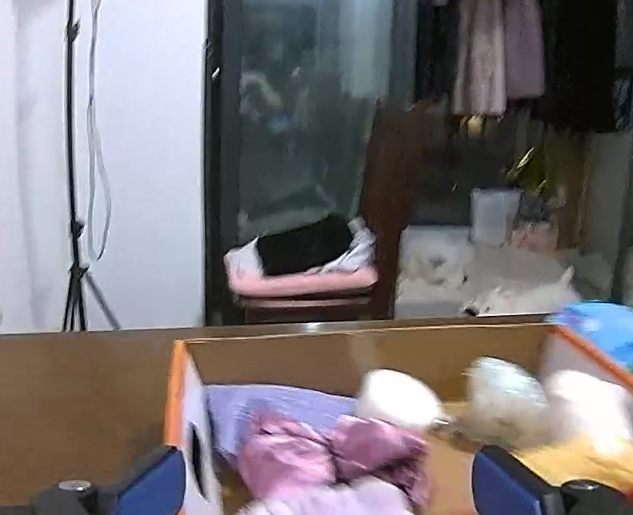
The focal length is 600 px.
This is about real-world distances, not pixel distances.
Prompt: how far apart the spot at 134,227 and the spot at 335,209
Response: They're about 70.2cm apart.

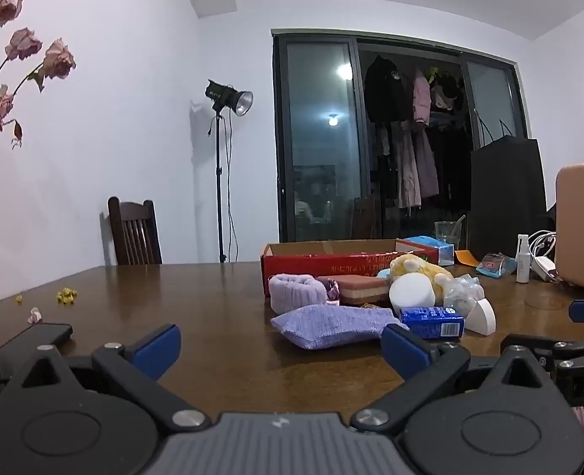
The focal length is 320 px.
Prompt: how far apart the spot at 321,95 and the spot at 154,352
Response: They're about 239.2cm apart.

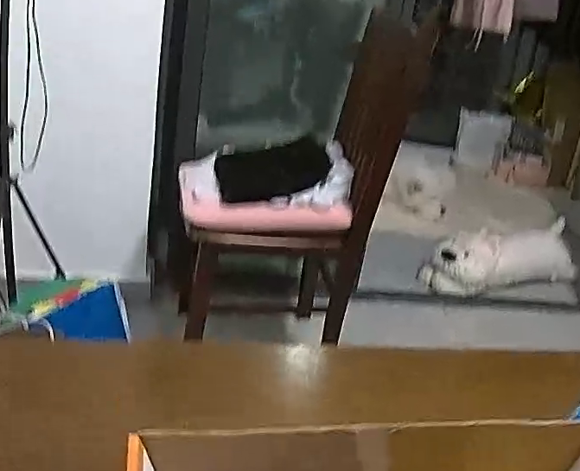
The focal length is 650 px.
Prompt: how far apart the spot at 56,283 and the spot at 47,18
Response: They're about 67.2cm apart.

